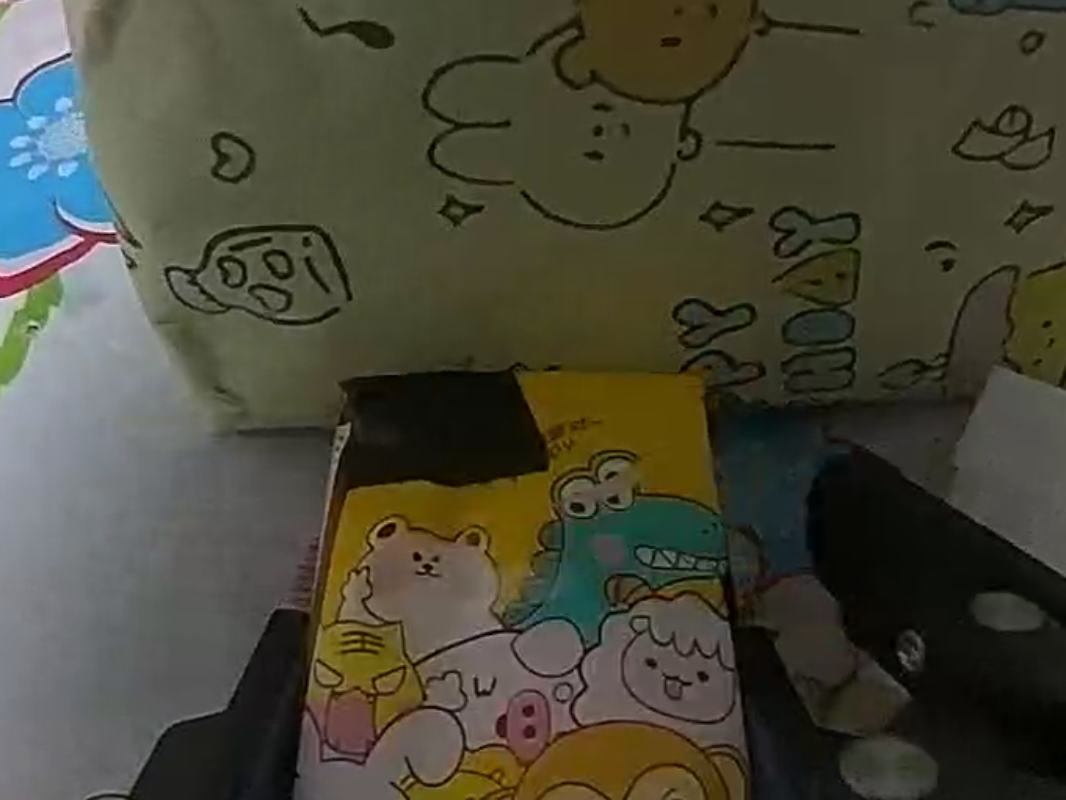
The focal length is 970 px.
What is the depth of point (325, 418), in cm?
14.2
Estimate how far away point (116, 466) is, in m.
0.145
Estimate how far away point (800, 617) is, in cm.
13.1
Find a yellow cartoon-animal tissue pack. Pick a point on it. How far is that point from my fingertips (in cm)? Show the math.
Where the fingertips would meet: pixel (508, 644), depth ~ 13.1 cm
Yellow cartoon-animal tissue pack: pixel (519, 792), depth ~ 9.1 cm
Forward = object depth - fingertip depth = 9.1 - 13.1 = -4.0 cm
Right of the fingertips ~ 0.1 cm
Down from the fingertips ~ 0.5 cm
Straight-line distance = sqrt(forward**2 + right**2 + down**2) = sqrt((-4.0)**2 + 0.1**2 + 0.5**2) = 4.0 cm
